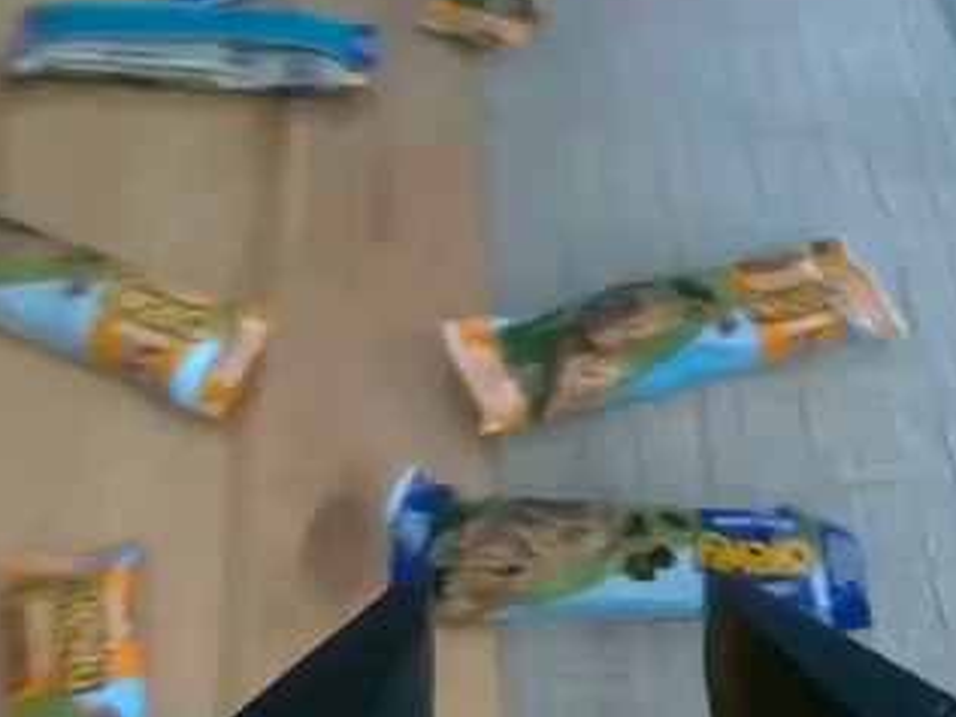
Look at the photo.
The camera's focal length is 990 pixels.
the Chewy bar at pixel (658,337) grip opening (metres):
0.034
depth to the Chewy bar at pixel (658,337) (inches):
11.7
